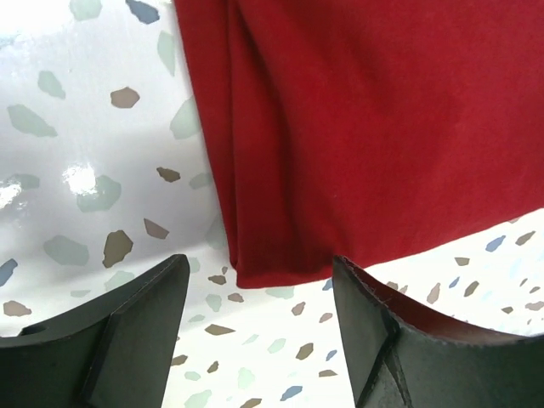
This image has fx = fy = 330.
### Estimate the distance from the camera to the spot at pixel (71, 155). (Unit: inches)
~5.1 inches

### Is it the spot at pixel (385, 242) or the spot at pixel (4, 126) that's farther from the camera?
the spot at pixel (385, 242)

### Which is closer to the camera if you compare the spot at pixel (115, 209) and the spot at pixel (60, 110)?
the spot at pixel (60, 110)

### So which is further, the spot at pixel (228, 80) or the spot at pixel (392, 279)?
the spot at pixel (392, 279)

